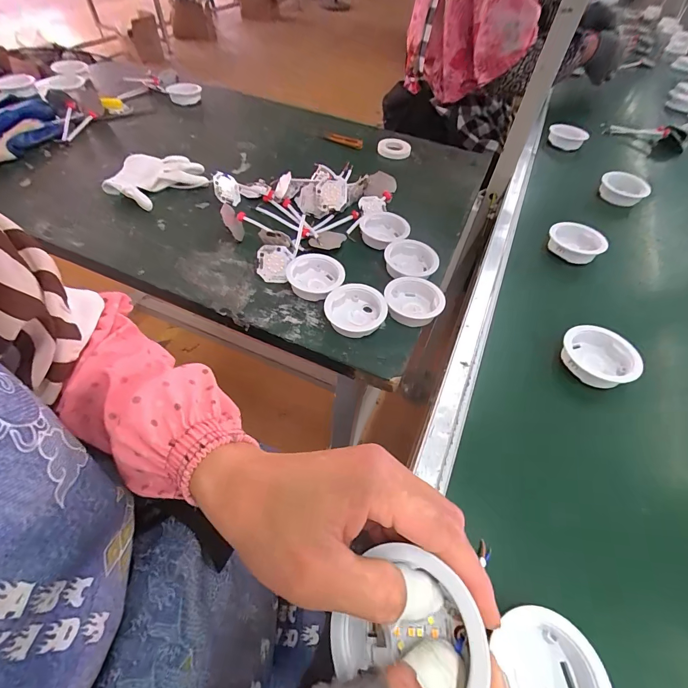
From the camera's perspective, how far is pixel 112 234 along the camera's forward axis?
0.51 metres

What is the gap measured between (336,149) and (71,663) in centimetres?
82.1

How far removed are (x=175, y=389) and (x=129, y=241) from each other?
1.253ft

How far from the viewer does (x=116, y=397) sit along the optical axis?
0.24 metres

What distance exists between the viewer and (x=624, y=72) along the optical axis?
1190 millimetres

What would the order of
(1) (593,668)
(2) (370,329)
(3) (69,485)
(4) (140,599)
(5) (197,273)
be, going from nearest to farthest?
(3) (69,485) → (1) (593,668) → (4) (140,599) → (2) (370,329) → (5) (197,273)

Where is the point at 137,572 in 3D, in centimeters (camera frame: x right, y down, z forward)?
(-16.3, 18.1, 28.3)

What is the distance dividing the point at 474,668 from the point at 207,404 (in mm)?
190

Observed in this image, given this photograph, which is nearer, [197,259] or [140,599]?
[140,599]

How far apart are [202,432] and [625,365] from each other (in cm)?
41.0

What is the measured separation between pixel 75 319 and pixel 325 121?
74.9cm

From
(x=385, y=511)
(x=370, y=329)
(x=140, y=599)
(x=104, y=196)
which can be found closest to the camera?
(x=385, y=511)

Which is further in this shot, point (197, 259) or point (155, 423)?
point (197, 259)

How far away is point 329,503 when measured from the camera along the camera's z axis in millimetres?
164

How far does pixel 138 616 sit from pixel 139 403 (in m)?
0.18

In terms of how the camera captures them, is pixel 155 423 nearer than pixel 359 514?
No

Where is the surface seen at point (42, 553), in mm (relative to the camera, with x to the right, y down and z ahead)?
(-151, 105, 180)

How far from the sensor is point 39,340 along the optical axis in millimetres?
228

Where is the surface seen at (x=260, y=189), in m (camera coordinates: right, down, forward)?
(-0.138, -0.254, 0.590)

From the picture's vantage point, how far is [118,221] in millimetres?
527

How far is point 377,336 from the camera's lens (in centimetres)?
42.8

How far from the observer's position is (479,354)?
1.260ft

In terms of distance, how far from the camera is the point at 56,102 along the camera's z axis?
2.289ft
